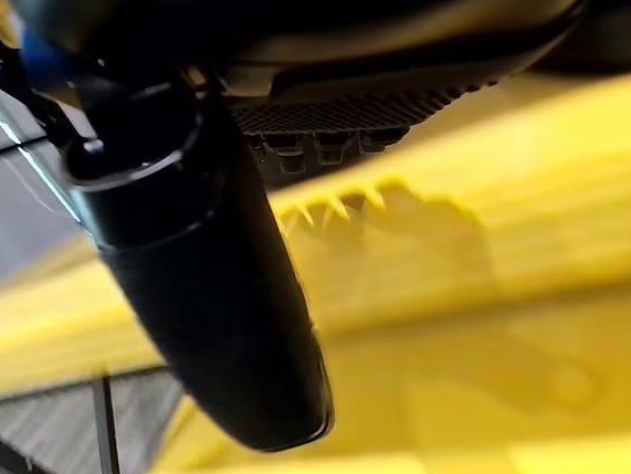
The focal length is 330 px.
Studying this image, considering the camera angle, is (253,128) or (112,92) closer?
(112,92)

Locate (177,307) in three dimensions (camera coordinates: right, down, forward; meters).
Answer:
(-0.027, 0.014, 0.063)

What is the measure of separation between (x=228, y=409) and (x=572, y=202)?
155 mm

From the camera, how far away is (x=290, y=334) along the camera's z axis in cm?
7.3

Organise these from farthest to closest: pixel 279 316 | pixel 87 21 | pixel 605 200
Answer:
pixel 605 200, pixel 279 316, pixel 87 21

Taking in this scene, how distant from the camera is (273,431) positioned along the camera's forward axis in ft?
0.26

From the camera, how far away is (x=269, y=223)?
0.07 m

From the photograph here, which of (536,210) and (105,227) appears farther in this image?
(536,210)

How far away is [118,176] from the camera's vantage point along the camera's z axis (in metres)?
0.05

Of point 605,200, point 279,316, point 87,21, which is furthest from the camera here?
point 605,200

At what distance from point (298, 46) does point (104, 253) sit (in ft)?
0.16

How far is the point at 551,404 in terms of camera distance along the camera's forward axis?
7.21 inches

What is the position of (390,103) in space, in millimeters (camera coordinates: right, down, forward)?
(17, -30, 77)

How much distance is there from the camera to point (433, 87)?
0.237 ft

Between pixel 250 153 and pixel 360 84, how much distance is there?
0.086 ft

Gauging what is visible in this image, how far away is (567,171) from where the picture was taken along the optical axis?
14.7cm

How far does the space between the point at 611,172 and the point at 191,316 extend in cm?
17.0

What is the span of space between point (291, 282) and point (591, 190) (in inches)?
5.54

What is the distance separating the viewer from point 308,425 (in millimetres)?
83

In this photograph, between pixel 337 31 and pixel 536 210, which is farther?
pixel 536 210

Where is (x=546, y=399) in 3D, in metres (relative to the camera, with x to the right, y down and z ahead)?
(0.128, 0.090, 0.186)

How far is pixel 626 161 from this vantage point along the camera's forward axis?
0.465ft

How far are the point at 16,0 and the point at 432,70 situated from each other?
6.9 cm
